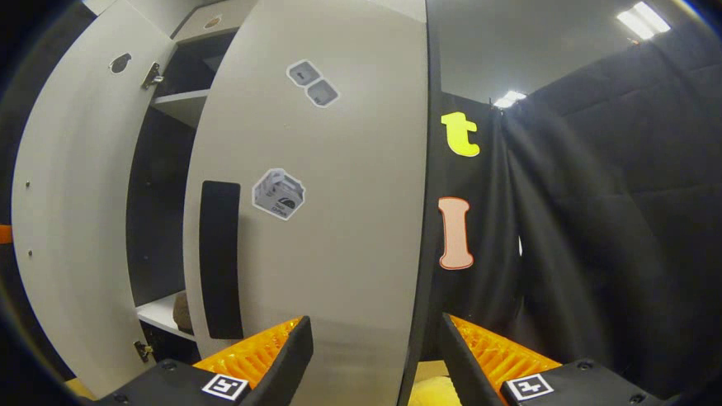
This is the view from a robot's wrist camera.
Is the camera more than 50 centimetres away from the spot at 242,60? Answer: No
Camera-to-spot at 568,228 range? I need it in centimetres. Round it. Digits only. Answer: 72
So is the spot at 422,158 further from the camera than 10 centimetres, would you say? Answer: Yes
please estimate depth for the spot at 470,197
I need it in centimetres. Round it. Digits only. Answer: 113
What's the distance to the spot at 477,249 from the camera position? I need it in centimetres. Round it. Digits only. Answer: 107
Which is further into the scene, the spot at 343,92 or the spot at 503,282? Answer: spot at 503,282
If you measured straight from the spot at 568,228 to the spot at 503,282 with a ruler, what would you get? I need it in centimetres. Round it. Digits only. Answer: 42
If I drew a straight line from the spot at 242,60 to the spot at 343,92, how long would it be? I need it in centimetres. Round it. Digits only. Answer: 14
